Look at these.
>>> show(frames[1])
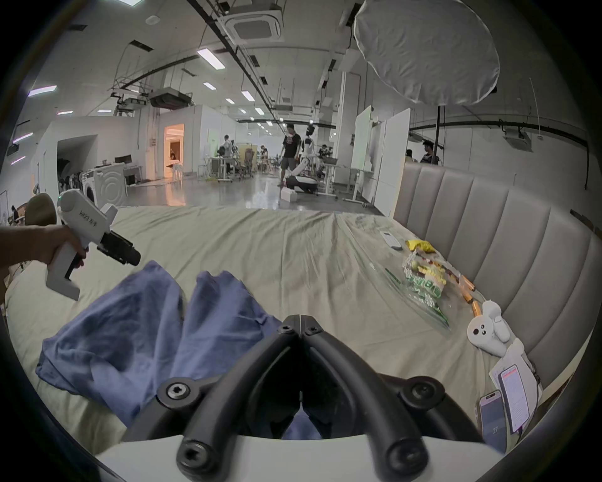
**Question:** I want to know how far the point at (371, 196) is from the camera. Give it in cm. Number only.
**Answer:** 341

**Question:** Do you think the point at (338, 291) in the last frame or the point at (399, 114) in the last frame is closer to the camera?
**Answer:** point at (338, 291) in the last frame

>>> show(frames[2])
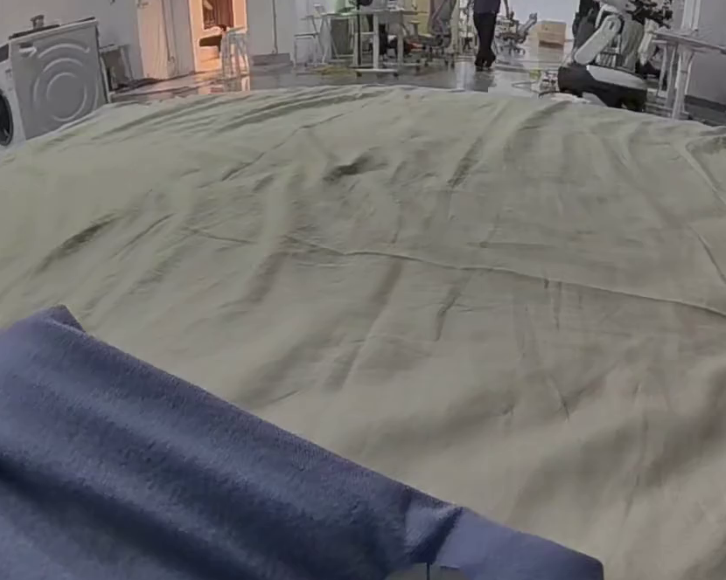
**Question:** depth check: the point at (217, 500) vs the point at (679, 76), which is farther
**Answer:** point at (679, 76)

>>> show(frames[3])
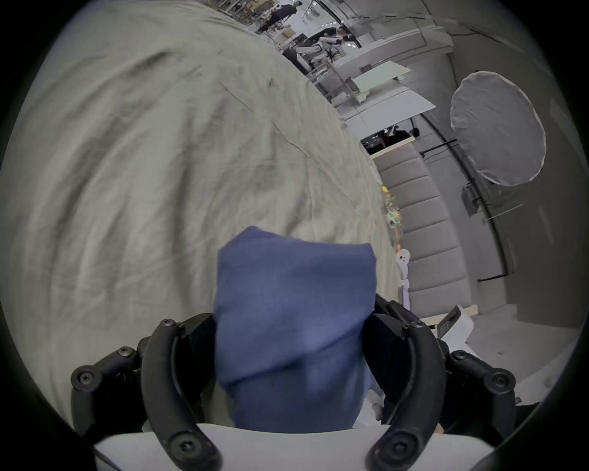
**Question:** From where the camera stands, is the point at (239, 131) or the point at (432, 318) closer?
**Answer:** point at (239, 131)

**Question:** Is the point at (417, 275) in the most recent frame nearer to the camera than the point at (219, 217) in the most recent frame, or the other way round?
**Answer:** point at (219, 217) in the most recent frame

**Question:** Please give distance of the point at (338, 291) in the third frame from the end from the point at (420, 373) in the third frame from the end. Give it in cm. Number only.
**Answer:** 24

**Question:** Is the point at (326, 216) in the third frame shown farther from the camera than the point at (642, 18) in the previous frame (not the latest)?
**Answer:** No

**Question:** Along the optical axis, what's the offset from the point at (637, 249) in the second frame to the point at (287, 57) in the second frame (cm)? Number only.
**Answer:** 640

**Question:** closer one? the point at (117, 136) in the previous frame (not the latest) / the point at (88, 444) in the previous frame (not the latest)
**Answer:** point at (88, 444) in the previous frame (not the latest)

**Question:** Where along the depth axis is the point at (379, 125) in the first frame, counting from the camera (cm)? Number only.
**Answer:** 294

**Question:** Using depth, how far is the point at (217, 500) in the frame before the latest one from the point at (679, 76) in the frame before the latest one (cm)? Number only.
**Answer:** 455

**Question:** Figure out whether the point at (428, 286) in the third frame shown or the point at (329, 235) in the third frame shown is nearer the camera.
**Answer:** point at (329, 235) in the third frame shown

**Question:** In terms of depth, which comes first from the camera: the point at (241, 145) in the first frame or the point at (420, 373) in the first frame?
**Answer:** point at (420, 373) in the first frame

